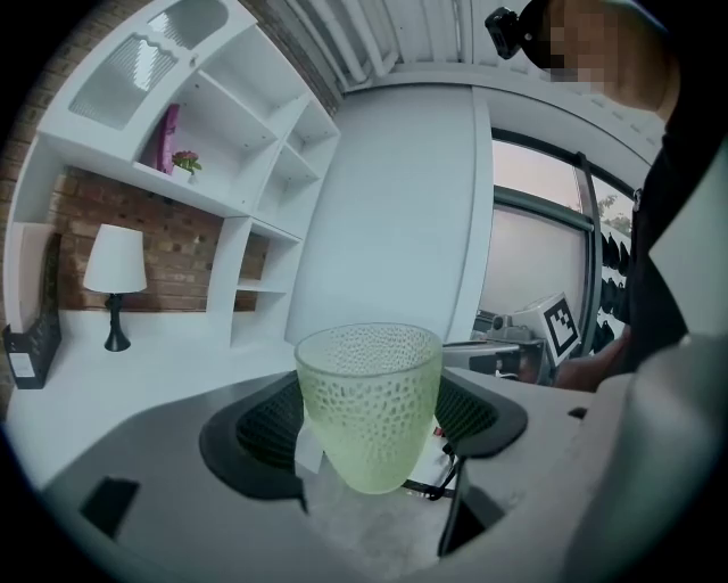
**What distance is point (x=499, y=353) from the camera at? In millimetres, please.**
140

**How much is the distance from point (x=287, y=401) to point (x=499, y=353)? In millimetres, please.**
184

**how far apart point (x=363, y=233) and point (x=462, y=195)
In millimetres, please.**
523

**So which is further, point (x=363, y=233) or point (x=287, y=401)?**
point (x=363, y=233)

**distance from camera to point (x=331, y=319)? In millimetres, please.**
859

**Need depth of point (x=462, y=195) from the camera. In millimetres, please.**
700

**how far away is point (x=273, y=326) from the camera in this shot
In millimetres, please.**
775

